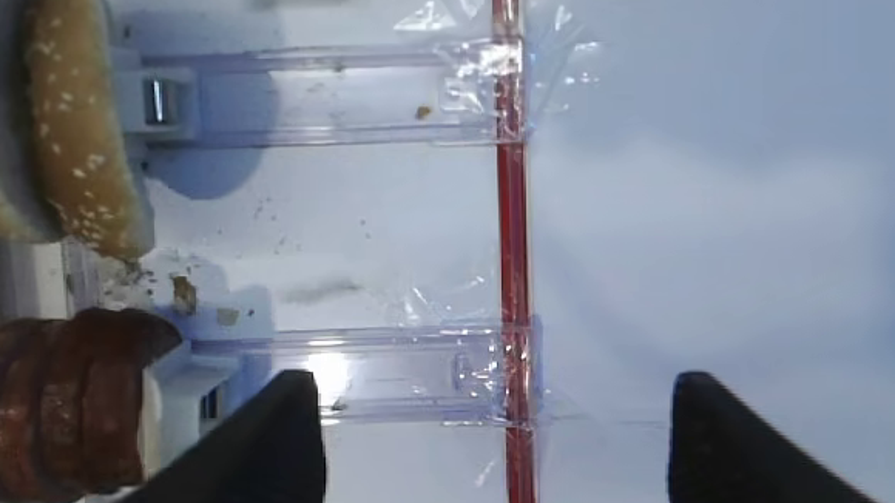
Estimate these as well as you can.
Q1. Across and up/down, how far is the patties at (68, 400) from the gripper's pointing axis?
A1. left: 0.132 m / down: 0.063 m

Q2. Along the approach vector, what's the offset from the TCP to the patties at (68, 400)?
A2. 0.099 m

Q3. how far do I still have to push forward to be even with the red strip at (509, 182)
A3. 0.170 m

